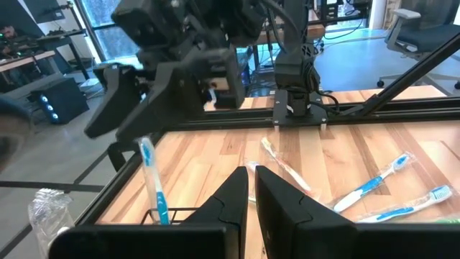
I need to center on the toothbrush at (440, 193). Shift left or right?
right
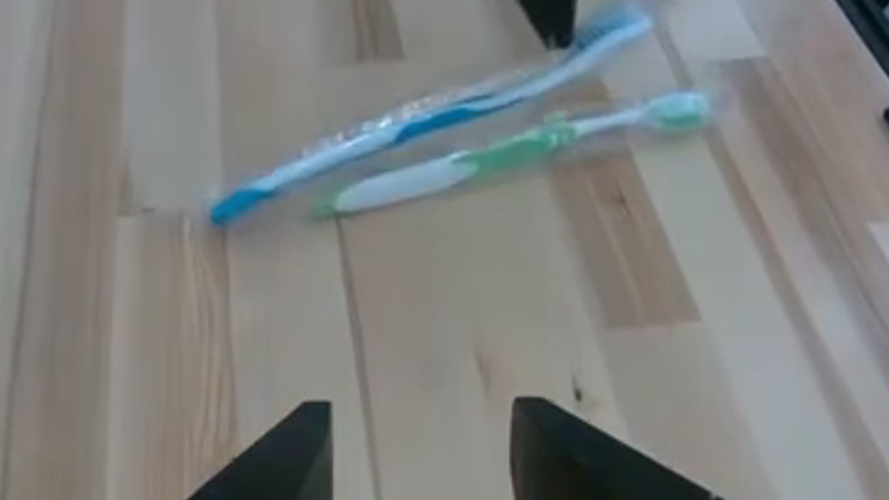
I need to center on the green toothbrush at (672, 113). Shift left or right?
right
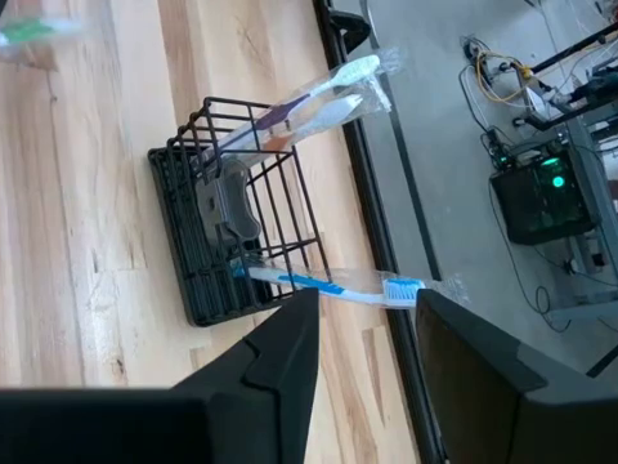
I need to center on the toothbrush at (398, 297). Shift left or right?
right
